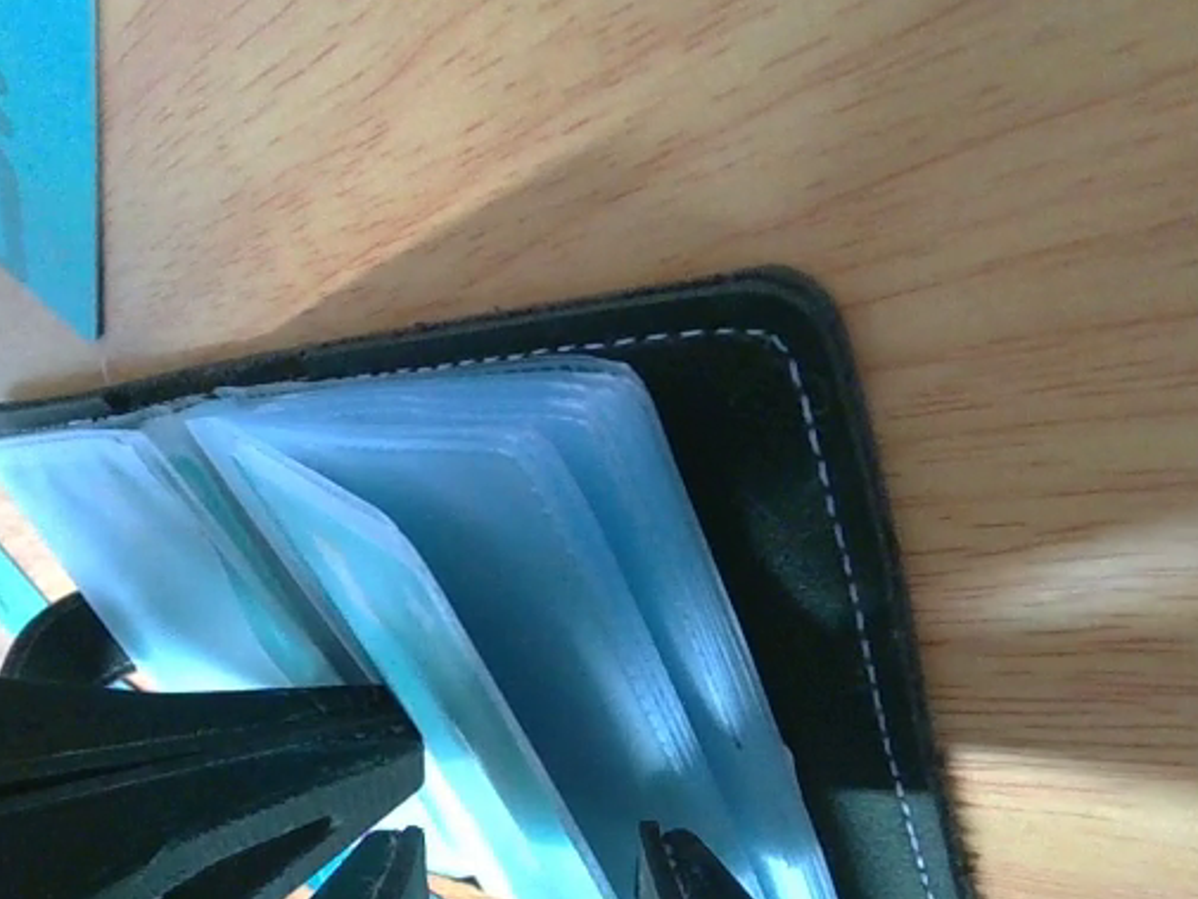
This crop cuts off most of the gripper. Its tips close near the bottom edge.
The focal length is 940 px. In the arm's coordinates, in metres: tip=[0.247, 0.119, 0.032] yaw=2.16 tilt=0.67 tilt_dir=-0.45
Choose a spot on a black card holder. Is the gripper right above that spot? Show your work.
Black card holder: at (746, 361)
Going straight down, the gripper lands at: (594, 789)
Offset right in the picture ≈ 0.005 m
Offset up in the picture ≈ 0.052 m
Picture right, in the arm's axes = (cos(yaw), sin(yaw)) = (cos(2.16), sin(2.16)) = (-0.556, 0.831)
Picture up, in the arm's axes = (-sin(yaw), cos(yaw)) = (-0.831, -0.556)
Move = offset right × picture right + offset up × picture up = 0.005 × (-0.556, 0.831) + 0.052 × (-0.831, -0.556) = (-0.046, -0.025) m
New position = tip + move = (0.247, 0.119) + (-0.046, -0.025) = (0.201, 0.094) m
Length of the move = √((-0.046)² + (-0.025)²) = 0.052 m
Lined up (within 0.02 m)? 0.052 ≥ 0.02, so no
